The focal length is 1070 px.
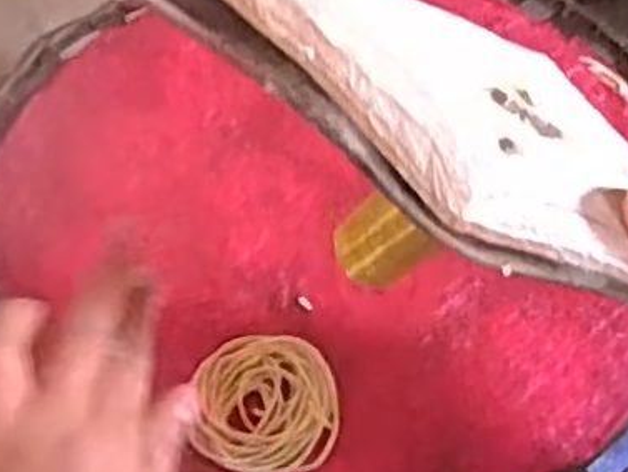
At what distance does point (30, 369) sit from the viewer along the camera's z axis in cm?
41.1

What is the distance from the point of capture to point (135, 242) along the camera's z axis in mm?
566

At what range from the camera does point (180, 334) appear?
1.769ft

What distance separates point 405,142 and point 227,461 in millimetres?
226

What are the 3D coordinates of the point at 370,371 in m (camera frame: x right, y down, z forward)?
(0.027, 0.065, 0.515)

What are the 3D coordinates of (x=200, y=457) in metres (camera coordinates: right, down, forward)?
(-0.051, 0.102, 0.502)

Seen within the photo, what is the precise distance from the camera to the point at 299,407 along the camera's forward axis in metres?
0.507

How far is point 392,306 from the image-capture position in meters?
0.532

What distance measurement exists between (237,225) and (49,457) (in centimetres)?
18.7

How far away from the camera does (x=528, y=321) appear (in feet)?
1.710

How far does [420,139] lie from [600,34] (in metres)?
0.338

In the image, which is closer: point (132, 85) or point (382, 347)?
point (382, 347)

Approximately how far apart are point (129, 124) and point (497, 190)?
318mm

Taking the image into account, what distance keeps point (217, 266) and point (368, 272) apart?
5.66 inches

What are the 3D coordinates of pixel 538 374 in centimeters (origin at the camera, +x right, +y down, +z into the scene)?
(10.8, 6.7, 50.5)

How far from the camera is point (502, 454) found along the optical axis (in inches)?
19.14

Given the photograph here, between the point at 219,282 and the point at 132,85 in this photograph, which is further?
the point at 132,85

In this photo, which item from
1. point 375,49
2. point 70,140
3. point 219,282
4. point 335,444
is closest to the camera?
point 375,49

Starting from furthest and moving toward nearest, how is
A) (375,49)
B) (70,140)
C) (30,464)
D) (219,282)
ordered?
(70,140)
(219,282)
(30,464)
(375,49)

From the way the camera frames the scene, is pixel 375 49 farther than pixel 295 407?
No

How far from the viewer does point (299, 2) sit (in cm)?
32.9

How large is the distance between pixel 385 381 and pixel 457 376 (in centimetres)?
3.4

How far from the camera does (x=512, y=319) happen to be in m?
0.523
